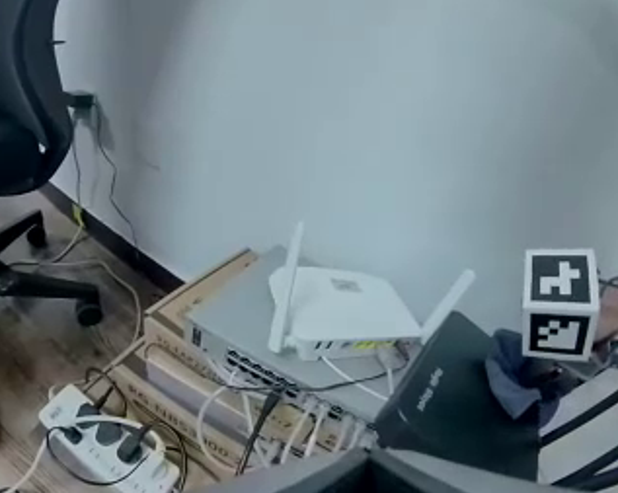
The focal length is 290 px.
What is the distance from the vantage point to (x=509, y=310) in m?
0.403

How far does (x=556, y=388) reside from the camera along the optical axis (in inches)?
9.67

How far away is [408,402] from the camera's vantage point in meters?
0.221

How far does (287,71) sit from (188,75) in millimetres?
207

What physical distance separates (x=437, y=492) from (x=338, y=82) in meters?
0.467

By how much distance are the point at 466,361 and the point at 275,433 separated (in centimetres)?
24.8

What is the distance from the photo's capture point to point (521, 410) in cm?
24.1

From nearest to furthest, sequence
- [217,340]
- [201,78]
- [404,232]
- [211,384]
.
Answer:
[217,340]
[211,384]
[404,232]
[201,78]

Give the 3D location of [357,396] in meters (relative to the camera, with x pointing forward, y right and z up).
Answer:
(0.267, 0.046, -0.151)

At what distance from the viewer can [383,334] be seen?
0.312 meters

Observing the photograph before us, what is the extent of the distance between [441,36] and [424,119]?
11.4 cm

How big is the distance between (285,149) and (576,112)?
0.422m

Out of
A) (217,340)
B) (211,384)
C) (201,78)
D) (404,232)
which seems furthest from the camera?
(201,78)

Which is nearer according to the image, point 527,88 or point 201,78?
point 527,88

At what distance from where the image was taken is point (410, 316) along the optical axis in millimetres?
363

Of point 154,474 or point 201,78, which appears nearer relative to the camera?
point 154,474

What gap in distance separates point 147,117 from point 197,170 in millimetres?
175

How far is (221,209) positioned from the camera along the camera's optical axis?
589mm

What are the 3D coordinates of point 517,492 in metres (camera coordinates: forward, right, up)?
(0.049, 0.055, -0.065)

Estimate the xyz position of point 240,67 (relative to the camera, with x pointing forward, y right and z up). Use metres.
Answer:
(0.465, -0.117, 0.294)

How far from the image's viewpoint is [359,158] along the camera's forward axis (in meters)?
0.438

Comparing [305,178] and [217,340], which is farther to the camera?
[305,178]

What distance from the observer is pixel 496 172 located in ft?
1.163
